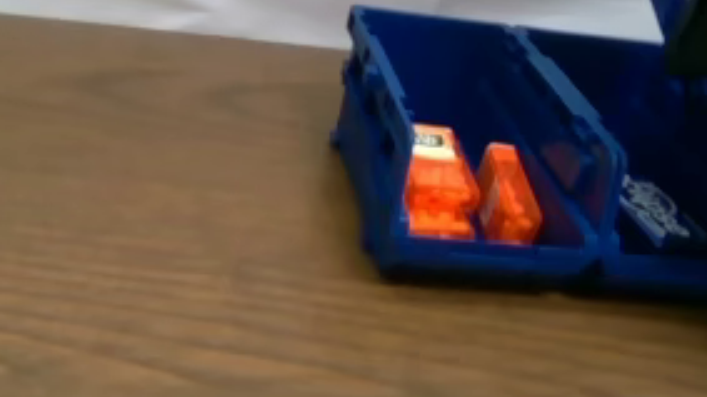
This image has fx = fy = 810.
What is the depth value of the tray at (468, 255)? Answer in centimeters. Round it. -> 40 cm
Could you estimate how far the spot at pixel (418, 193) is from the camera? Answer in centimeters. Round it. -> 43 cm
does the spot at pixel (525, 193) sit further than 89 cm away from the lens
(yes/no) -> no
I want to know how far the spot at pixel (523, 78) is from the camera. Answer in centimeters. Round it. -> 48 cm
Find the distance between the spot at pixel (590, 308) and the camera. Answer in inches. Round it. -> 17 in
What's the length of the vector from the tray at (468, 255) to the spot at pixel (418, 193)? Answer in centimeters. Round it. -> 5 cm
